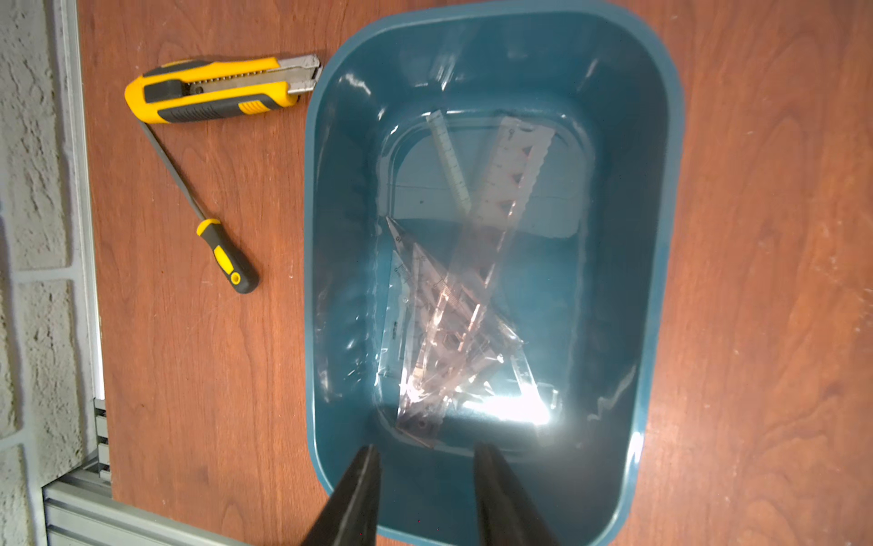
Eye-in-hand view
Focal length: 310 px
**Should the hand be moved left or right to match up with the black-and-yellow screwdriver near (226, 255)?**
left

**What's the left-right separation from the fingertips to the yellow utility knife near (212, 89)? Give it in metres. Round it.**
0.16 left

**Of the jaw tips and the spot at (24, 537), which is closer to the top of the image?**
The jaw tips

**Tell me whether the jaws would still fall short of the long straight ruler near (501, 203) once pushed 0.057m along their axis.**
Yes

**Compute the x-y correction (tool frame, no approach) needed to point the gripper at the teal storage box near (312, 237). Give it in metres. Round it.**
0.06 left, then 0.03 up

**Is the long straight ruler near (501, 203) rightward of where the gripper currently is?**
Yes

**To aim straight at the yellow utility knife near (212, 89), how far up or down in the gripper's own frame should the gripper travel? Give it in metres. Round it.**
0.10 up

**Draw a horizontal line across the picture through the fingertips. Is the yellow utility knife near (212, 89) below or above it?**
Above

